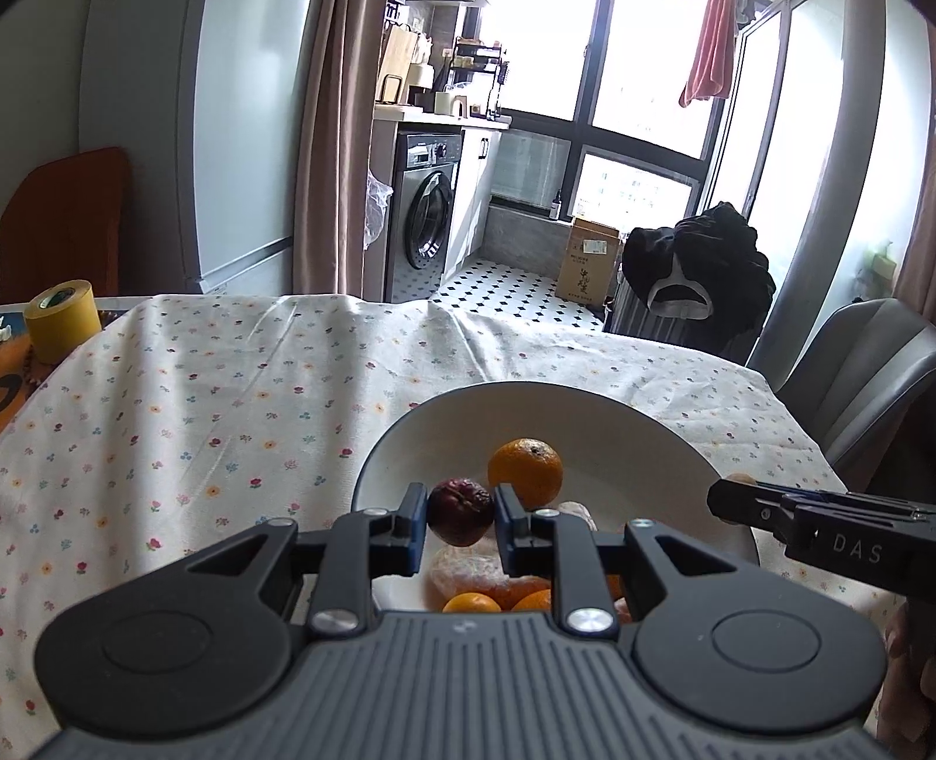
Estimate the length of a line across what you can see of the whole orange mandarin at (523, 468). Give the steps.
True span ~ 3.9 cm
Edge pixels: (496, 450), (559, 491)
Apparent span = sqrt((559 - 496)**2 + (491 - 450)**2) = 75 px
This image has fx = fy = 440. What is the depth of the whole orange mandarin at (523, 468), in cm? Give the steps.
Depth = focal length * true span / apparent span = 440 * 3.9 / 75 = 22.9 cm
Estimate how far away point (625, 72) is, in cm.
188.7
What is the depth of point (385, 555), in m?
0.09
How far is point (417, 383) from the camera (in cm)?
31.4
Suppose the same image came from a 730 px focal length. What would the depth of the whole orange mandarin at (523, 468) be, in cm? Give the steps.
Depth = focal length * true span / apparent span = 730 * 3.9 / 75 = 38.0 cm
